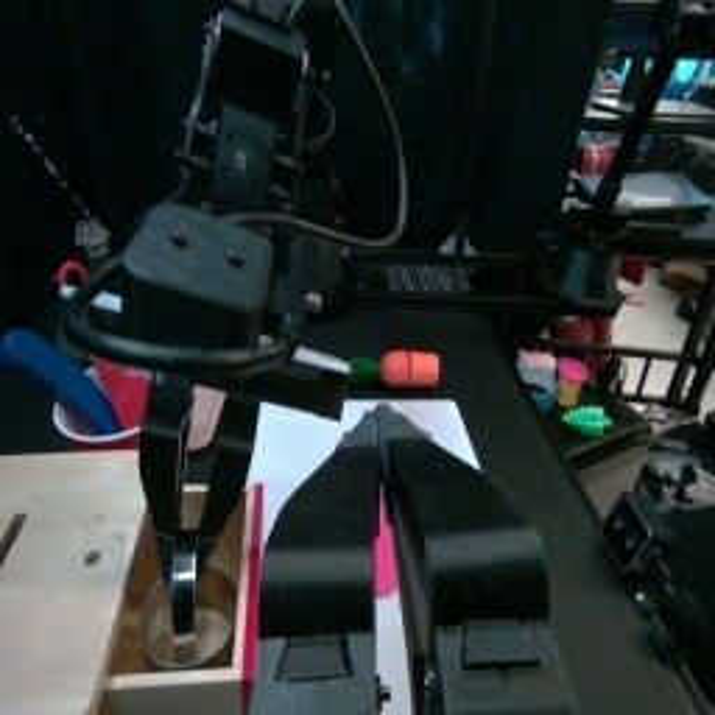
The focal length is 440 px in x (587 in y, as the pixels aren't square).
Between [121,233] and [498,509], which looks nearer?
[498,509]

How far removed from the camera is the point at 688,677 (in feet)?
0.97

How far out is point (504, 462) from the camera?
43.5cm

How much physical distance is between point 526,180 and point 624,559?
1.562 ft

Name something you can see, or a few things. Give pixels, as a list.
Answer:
- cutter (191, 596)

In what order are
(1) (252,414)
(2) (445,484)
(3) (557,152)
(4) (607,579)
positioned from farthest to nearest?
(3) (557,152) > (4) (607,579) > (1) (252,414) > (2) (445,484)

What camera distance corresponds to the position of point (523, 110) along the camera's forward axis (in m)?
0.65

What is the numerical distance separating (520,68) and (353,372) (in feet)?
1.44

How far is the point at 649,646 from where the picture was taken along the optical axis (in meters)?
0.31

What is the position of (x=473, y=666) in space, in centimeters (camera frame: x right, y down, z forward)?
(1.8, 3.6, 6.8)

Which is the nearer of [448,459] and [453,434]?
[448,459]

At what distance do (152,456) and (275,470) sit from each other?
20.6 centimetres

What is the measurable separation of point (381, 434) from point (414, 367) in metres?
0.37

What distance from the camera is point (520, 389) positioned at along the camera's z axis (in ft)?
1.72

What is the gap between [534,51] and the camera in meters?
0.63

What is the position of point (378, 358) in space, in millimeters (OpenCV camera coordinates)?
(23, -4, 547)

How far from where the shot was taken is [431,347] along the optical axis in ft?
1.89

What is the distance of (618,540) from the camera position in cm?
34.9
